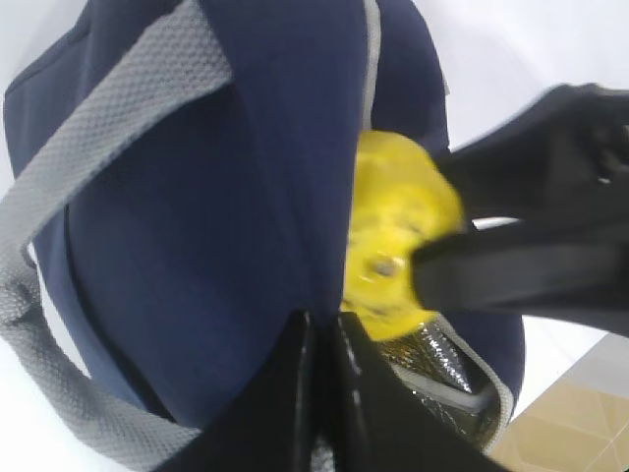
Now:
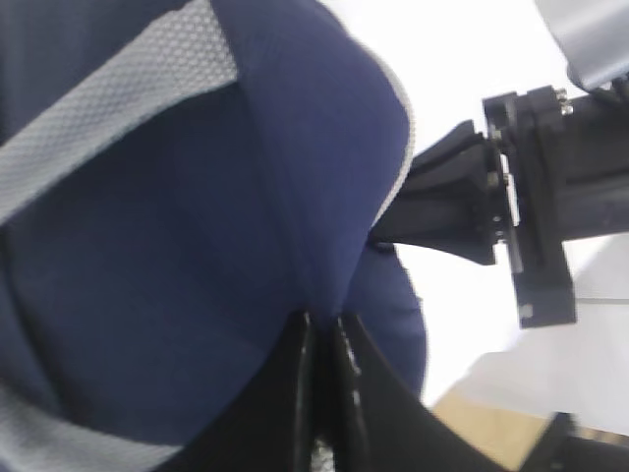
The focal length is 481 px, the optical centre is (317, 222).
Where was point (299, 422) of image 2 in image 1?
on the gripper
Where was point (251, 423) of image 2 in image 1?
on the gripper
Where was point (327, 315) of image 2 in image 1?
on the gripper
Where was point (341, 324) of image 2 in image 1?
on the gripper
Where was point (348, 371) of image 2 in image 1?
on the gripper
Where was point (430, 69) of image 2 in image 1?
[553, 42]
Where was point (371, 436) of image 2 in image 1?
on the gripper
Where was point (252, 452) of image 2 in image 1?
on the gripper
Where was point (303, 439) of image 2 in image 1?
on the gripper
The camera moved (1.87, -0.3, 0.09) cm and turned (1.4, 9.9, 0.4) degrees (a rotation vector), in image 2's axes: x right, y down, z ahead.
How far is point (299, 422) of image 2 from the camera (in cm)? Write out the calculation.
Same point in image 1: it moves with the camera, so can't triangulate
Estimated depth: about 7.3 cm
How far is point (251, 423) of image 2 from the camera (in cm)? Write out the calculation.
Same point in image 1: it moves with the camera, so can't triangulate
Estimated depth: about 7.2 cm
